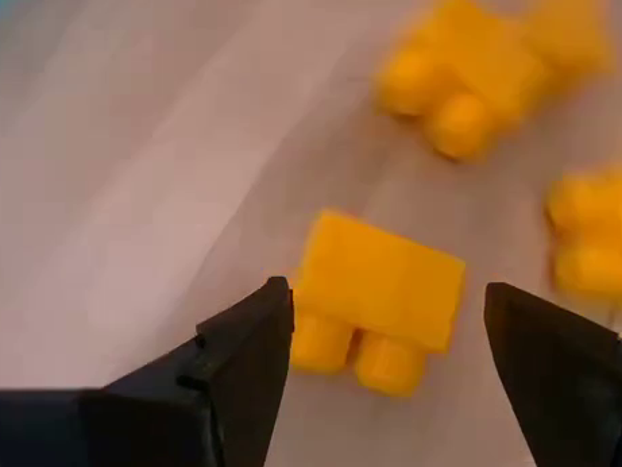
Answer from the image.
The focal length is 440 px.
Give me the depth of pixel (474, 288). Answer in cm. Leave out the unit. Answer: 20.4
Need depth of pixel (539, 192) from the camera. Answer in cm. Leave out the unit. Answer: 22.1
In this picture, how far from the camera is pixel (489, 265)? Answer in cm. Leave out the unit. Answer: 20.7
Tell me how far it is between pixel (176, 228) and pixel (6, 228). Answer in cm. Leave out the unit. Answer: 6.0
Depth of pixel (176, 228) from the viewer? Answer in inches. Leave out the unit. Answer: 7.2
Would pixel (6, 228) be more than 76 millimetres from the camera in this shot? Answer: Yes
